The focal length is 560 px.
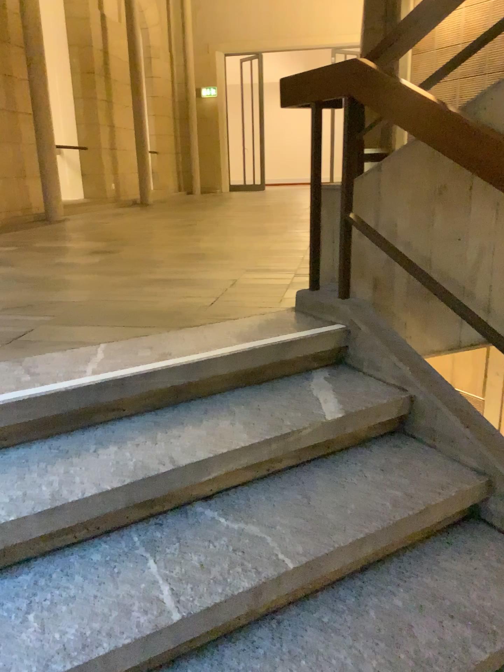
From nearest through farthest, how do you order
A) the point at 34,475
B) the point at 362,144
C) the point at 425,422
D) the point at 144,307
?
the point at 34,475 → the point at 425,422 → the point at 362,144 → the point at 144,307

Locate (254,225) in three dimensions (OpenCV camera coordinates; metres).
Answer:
(0.03, -0.91, 4.95)

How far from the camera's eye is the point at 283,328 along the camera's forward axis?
2.10 meters

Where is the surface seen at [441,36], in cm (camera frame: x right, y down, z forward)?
(151, -231, 443)

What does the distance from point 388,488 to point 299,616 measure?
17.5 inches

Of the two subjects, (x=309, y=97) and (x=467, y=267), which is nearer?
(x=467, y=267)

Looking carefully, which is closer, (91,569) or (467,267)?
(91,569)

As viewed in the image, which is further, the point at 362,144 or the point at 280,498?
the point at 362,144

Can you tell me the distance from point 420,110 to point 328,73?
1.41 feet

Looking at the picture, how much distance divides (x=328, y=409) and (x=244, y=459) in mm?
347

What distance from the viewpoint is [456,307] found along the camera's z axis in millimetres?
1902

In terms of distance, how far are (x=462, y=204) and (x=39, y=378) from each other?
1451 millimetres

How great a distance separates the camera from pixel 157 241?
4383mm

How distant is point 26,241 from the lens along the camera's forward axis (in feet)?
15.3

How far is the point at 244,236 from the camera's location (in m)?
4.44

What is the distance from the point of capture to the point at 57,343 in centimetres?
198

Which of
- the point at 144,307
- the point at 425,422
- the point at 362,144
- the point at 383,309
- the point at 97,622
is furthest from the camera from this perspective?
the point at 144,307

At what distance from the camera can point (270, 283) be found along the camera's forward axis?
112 inches

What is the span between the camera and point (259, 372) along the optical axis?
1.97 metres

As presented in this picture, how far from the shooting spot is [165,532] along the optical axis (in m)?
1.44

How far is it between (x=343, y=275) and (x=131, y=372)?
96cm

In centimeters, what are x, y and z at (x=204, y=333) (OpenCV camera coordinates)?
(-17, 2, 206)

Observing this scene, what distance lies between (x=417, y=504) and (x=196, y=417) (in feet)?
2.25
